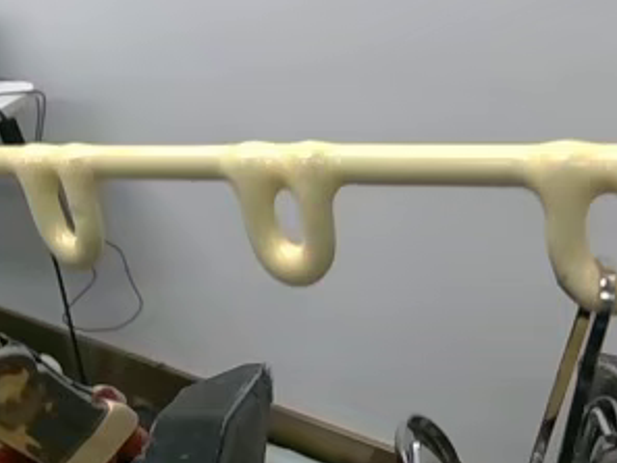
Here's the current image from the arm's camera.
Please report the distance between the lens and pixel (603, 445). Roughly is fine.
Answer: Estimated at 9 cm.
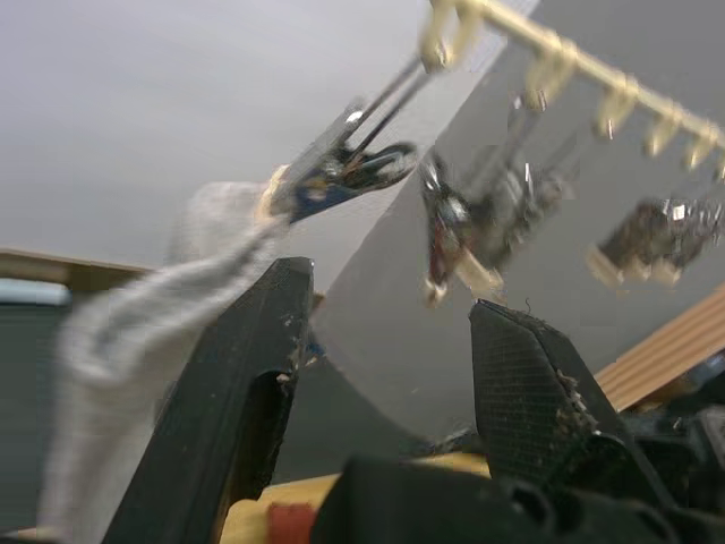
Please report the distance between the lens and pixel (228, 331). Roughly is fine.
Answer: Estimated at 7 cm.
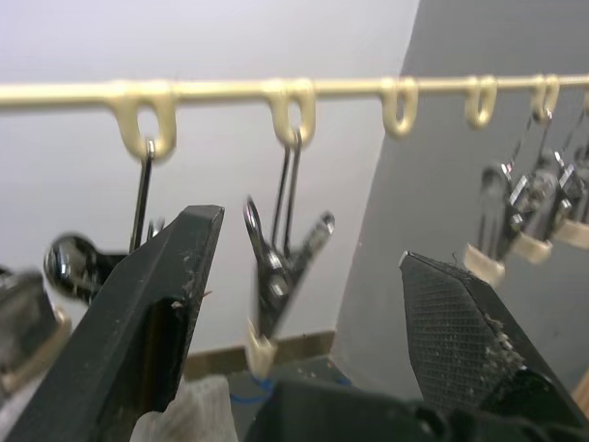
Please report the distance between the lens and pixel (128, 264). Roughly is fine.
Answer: Estimated at 7 cm.
